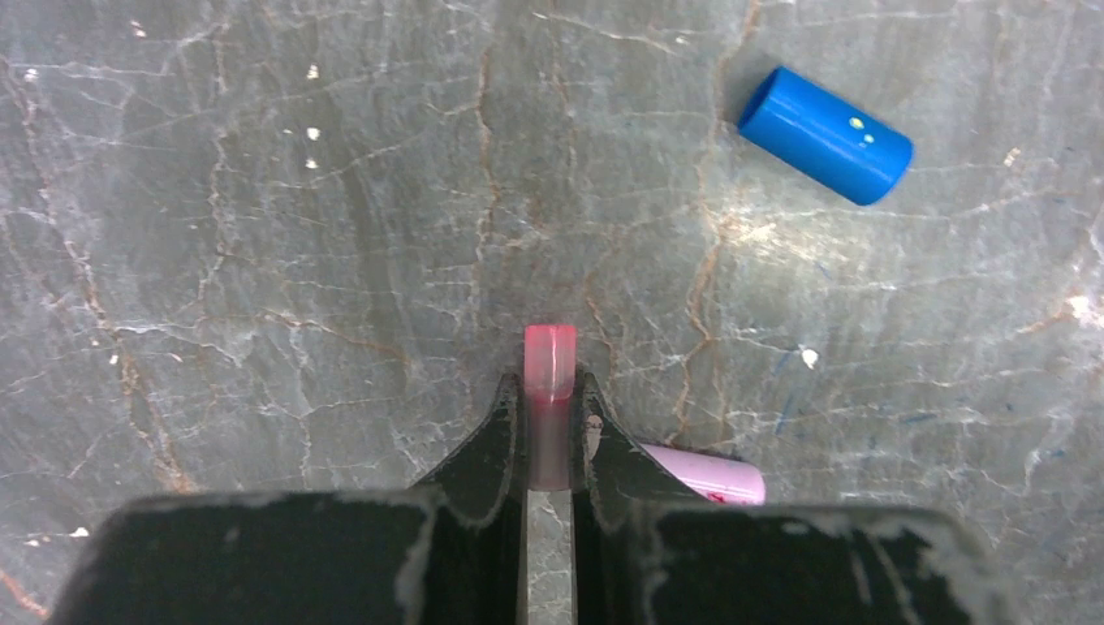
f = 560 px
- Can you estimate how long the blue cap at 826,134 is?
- 32 millimetres.
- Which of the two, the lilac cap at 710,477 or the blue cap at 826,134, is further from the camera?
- The lilac cap.
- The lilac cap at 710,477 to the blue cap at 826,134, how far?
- 86 millimetres.
